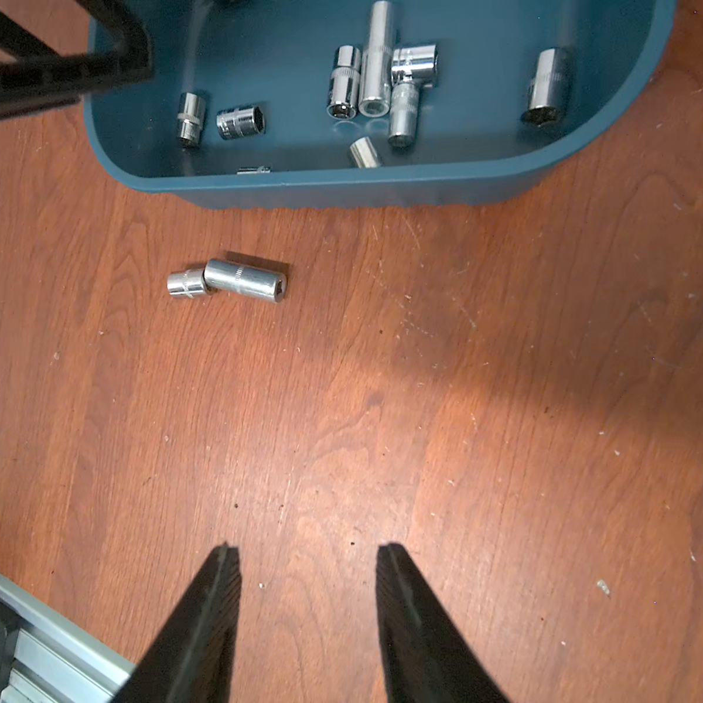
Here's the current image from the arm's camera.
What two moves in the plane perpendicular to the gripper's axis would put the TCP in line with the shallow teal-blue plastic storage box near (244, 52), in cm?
Left by 4.6 cm, up by 13.1 cm
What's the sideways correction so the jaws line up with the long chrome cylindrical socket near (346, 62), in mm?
Right by 15 mm
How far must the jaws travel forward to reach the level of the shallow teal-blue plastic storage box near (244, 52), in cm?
Approx. 23.0 cm
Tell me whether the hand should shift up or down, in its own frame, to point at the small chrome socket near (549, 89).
Up
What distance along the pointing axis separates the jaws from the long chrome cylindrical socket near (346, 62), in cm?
Approx. 18.8 cm
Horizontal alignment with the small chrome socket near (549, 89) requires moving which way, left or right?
Right
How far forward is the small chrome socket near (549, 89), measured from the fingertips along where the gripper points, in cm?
Approx. 14.4 cm
